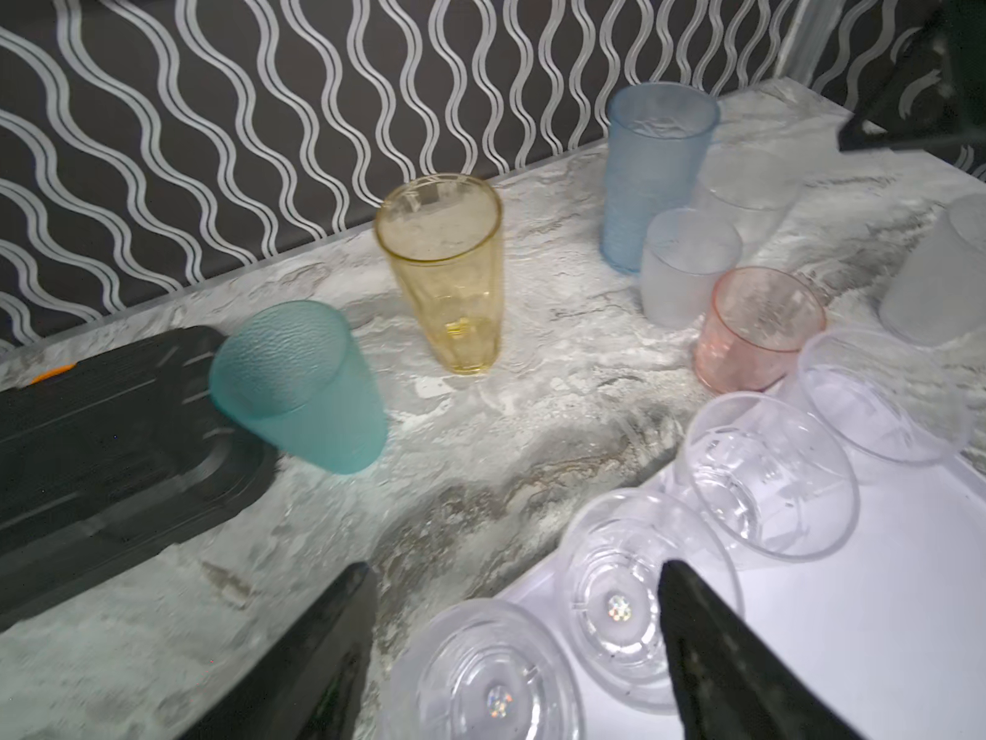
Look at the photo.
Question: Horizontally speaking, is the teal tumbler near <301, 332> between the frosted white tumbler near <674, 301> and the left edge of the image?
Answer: yes

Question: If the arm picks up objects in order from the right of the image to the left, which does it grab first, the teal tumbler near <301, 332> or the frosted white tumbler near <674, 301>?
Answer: the frosted white tumbler

